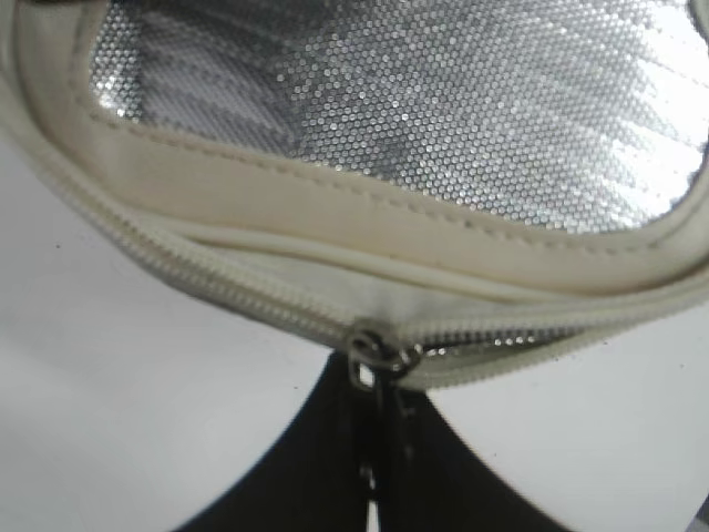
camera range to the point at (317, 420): 3 in
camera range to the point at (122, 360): 10 in
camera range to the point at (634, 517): 10 in
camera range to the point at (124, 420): 10 in
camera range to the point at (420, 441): 3 in
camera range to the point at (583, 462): 10 in
